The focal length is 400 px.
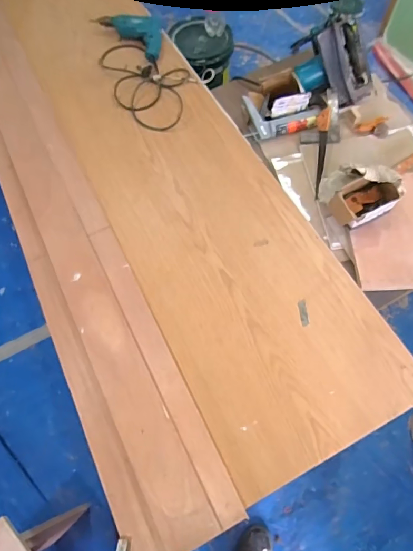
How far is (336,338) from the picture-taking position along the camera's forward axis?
884 mm

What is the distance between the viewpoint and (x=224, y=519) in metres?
0.732

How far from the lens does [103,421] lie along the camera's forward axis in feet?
2.665

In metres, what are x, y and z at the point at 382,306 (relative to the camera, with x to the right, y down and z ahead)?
(0.704, 0.123, 1.591)

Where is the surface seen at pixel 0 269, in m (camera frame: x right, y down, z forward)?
(-0.900, -0.024, 1.734)

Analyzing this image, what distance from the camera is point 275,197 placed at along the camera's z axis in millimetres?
1057

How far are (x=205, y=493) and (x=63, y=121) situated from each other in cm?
110.5

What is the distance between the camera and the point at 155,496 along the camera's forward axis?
2.438ft

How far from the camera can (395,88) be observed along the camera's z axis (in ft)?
6.497

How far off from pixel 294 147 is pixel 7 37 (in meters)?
1.103

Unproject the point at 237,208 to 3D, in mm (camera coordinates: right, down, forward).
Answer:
(83, -178, 1055)

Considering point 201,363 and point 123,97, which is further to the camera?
point 123,97

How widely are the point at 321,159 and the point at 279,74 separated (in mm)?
362

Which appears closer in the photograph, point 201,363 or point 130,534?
point 130,534

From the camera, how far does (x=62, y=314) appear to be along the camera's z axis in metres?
0.913

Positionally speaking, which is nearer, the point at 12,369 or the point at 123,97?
the point at 123,97

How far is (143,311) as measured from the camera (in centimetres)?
92.6

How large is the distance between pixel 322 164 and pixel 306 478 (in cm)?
100.7

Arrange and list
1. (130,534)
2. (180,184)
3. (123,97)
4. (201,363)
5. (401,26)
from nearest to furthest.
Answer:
(130,534) → (201,363) → (180,184) → (123,97) → (401,26)

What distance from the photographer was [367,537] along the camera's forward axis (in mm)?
1243

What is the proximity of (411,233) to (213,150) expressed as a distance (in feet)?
1.945

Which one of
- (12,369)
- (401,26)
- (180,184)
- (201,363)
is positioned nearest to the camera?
(201,363)

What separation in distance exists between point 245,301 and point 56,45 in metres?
1.323
